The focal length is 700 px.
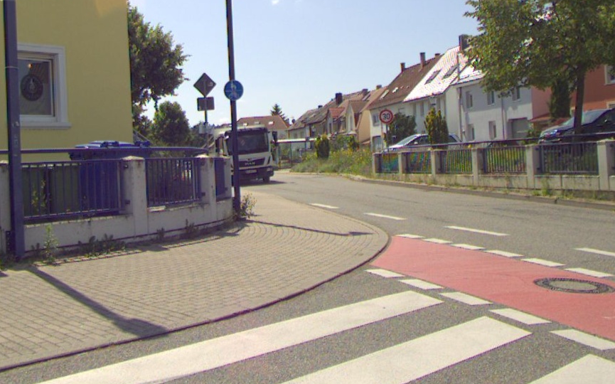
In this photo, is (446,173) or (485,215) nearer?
(485,215)

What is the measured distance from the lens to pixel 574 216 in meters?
14.3

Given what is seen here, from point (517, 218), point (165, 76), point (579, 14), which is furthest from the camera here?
point (165, 76)

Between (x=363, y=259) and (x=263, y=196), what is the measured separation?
995 cm

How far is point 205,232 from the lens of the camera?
450 inches

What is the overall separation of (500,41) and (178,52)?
29.9 meters

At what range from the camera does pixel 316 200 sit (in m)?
17.9

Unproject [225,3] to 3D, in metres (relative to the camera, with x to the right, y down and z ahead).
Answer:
(-1.77, -3.84, 14.59)

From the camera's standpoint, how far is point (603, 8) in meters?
19.6

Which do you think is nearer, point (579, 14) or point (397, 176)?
point (579, 14)

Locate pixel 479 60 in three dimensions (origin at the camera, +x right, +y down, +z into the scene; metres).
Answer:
(5.29, -3.97, 22.71)

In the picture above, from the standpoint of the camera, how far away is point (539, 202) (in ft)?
57.8

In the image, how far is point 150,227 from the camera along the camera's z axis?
1070 cm

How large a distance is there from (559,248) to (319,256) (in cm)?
343

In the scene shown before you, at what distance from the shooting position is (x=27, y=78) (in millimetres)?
15180

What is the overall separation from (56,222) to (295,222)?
4797 millimetres

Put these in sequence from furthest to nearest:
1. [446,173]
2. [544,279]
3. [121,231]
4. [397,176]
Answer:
[397,176] → [446,173] → [121,231] → [544,279]

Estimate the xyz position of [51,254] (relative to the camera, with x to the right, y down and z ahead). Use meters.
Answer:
(-3.38, 0.80, 8.93)

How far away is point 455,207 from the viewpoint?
16.0m

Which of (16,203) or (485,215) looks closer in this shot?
(16,203)

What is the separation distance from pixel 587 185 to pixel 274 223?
30.7 ft

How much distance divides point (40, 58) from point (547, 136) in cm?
1616

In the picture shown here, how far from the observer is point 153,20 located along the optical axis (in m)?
46.5
